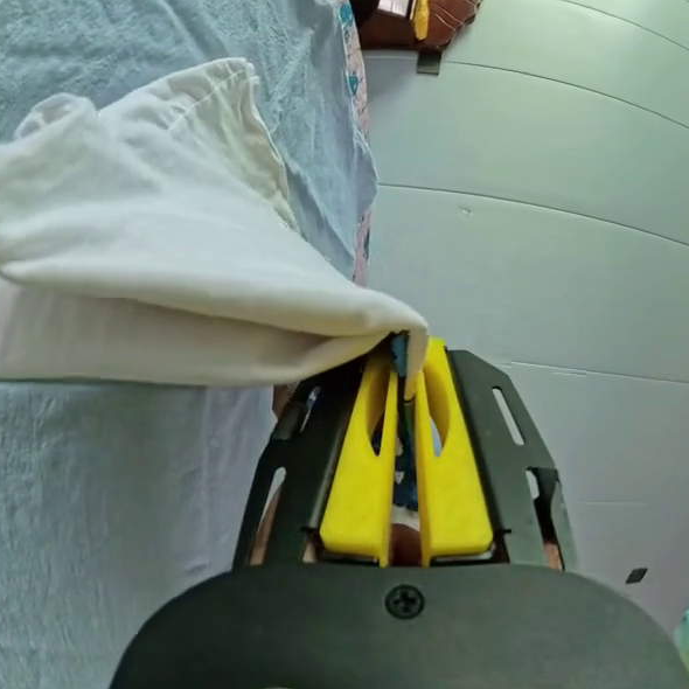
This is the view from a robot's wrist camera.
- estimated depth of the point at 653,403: 91.8 cm
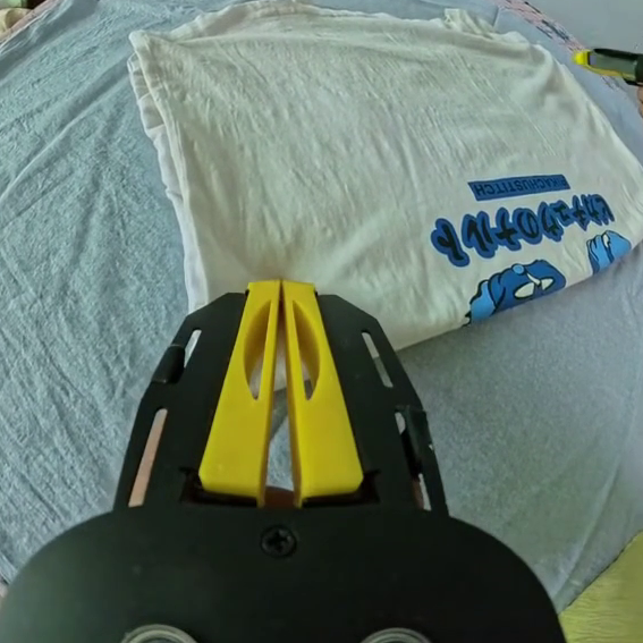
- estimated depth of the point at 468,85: 26.6 cm
